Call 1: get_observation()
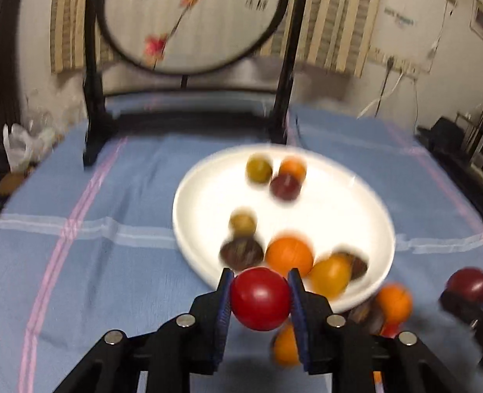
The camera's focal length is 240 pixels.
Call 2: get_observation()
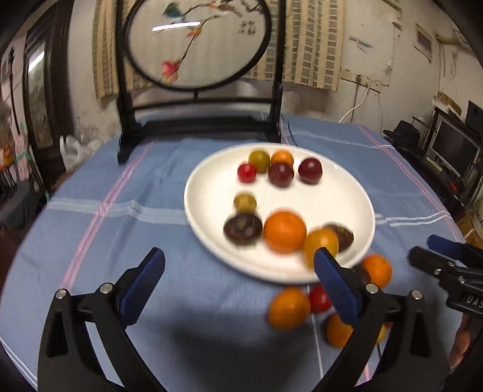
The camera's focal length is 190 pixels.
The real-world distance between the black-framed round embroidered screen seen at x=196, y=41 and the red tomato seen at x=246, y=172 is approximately 283 millimeters.
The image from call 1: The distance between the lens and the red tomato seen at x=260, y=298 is 97 millimeters.
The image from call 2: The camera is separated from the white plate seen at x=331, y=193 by 271 millimeters.
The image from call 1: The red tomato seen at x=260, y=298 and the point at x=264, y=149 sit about 284 millimeters from each other.
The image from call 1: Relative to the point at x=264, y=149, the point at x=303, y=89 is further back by 673 millimeters.
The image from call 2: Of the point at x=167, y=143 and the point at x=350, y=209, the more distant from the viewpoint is the point at x=167, y=143.
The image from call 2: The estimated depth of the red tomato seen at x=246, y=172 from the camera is 270 millimeters.
